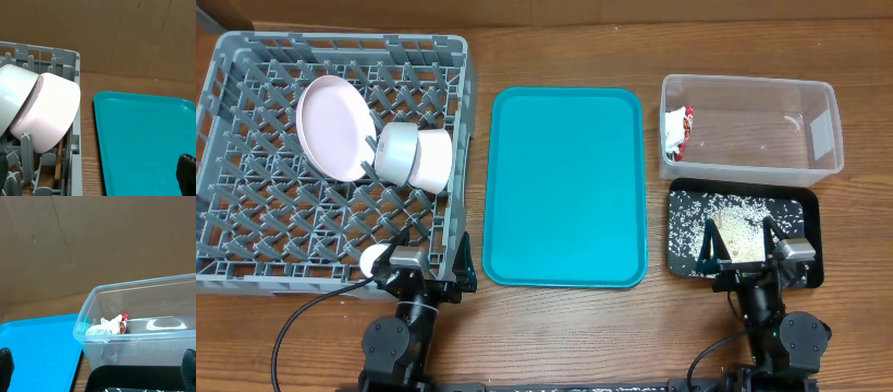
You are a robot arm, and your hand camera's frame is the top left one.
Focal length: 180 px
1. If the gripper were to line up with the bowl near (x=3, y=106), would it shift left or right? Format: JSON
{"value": "left"}
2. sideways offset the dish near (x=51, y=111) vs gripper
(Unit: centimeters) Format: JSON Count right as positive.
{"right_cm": -5.0}
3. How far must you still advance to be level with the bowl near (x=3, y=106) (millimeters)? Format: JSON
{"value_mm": 114}
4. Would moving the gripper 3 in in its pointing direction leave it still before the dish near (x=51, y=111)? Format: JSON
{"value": true}
